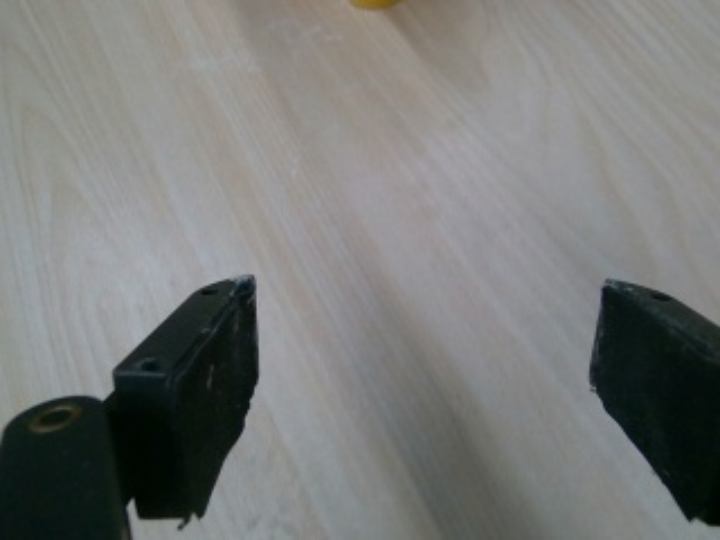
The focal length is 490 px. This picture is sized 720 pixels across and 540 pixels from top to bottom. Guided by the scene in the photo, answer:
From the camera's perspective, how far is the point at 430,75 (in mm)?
193

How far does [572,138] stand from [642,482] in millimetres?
117

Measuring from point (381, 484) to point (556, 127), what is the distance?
14.0cm

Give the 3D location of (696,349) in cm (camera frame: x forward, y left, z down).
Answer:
(6.9, -4.9, 1.2)

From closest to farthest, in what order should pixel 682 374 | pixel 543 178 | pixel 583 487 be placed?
pixel 682 374 → pixel 583 487 → pixel 543 178

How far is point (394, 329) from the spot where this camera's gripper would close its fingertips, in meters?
0.053

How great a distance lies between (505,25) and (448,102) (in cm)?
4.4

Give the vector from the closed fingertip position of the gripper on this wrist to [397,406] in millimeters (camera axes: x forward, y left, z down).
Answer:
(44, 1, 37)

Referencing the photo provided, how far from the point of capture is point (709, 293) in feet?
0.506

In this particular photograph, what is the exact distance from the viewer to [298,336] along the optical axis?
0.548 ft

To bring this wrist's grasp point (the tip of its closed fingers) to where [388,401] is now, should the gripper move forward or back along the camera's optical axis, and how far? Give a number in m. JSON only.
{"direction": "forward", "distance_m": 0.045}

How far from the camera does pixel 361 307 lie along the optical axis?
16.8 cm

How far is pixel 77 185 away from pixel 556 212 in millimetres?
184

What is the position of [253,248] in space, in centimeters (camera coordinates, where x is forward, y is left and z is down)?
(17.9, 3.9, -0.8)

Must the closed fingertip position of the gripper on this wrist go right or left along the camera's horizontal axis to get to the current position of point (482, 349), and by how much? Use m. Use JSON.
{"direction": "right", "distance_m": 0.027}

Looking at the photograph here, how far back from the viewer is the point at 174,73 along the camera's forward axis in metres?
0.209

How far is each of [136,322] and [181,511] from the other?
0.119 meters

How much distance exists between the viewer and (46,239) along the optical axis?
0.191 metres

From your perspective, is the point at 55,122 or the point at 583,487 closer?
the point at 583,487

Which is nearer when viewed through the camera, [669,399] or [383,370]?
[669,399]

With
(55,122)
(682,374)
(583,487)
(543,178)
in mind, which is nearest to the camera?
(682,374)

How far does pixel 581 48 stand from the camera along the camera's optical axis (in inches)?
7.45

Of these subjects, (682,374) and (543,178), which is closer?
(682,374)

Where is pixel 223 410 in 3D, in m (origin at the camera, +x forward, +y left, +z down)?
(0.083, 0.023, 0.024)

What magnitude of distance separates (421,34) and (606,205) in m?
0.101

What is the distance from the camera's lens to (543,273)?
0.163 meters

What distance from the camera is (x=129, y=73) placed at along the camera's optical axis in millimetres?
212
